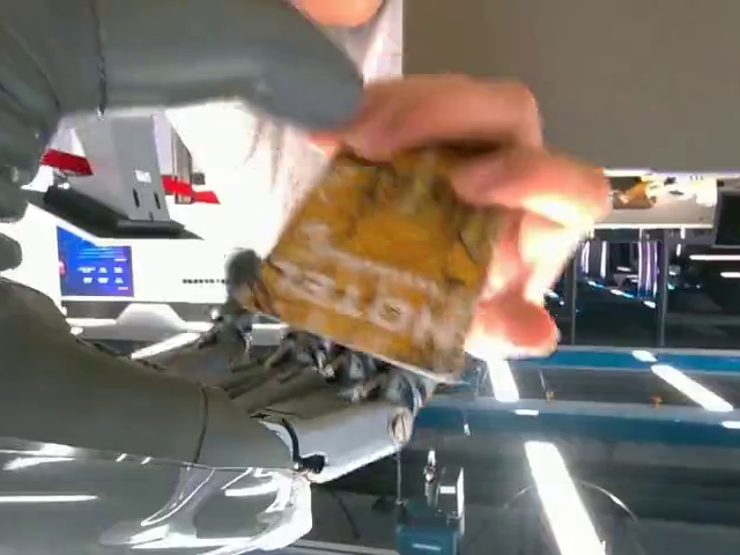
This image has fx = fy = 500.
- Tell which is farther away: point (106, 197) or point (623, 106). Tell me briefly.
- My answer is point (106, 197).
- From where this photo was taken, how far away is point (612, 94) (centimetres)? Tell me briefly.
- I'd estimate 26.5 centimeters.
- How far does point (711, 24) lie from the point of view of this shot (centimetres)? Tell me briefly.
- 27.0 centimeters, roughly.
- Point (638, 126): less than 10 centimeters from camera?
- No.
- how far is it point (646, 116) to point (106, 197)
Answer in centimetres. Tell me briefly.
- Roughly 127.9 centimeters.
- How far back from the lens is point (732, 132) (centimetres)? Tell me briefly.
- Looks like 25.7 centimeters.
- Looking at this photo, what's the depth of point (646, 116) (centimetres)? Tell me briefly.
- 26.2 centimeters from the camera.
